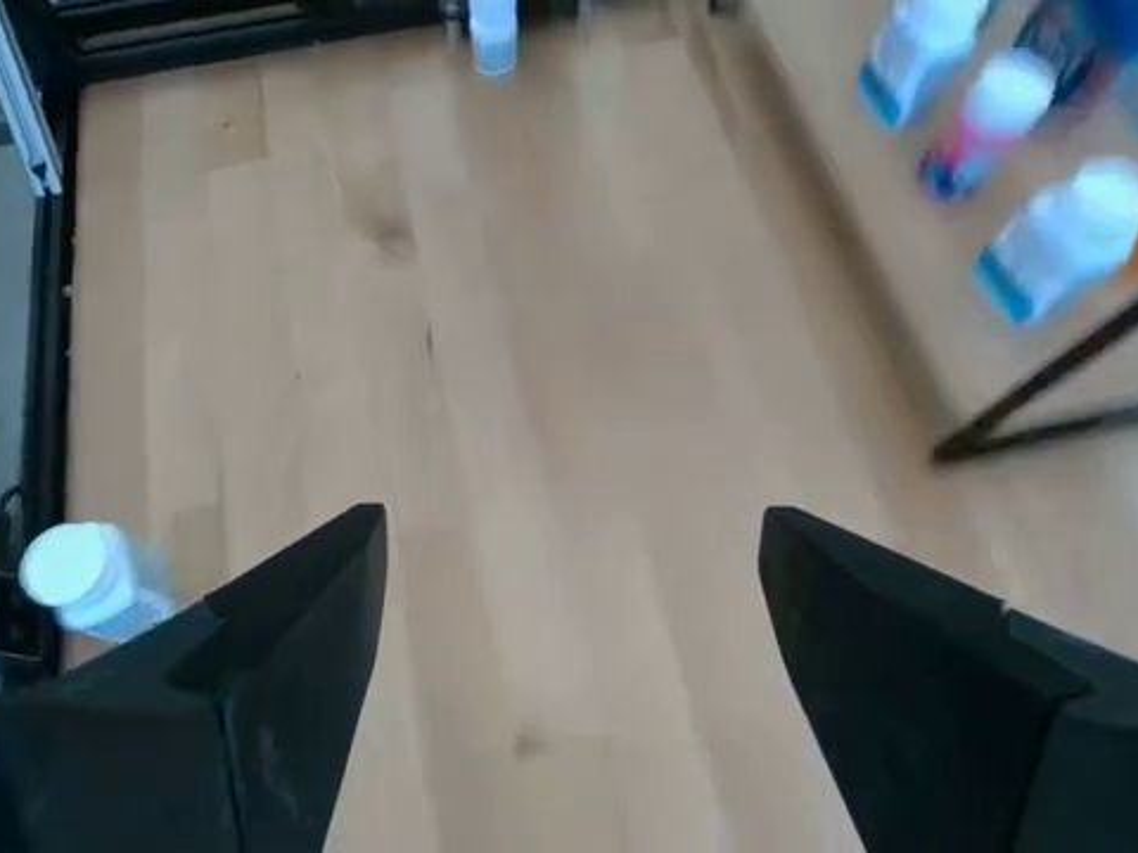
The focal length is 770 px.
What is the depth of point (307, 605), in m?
0.075
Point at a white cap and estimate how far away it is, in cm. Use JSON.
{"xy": [1011, 93], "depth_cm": 41.4}
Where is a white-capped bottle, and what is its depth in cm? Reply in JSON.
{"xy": [88, 572], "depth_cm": 35.6}
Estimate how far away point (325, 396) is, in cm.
48.5
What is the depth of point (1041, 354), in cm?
43.4
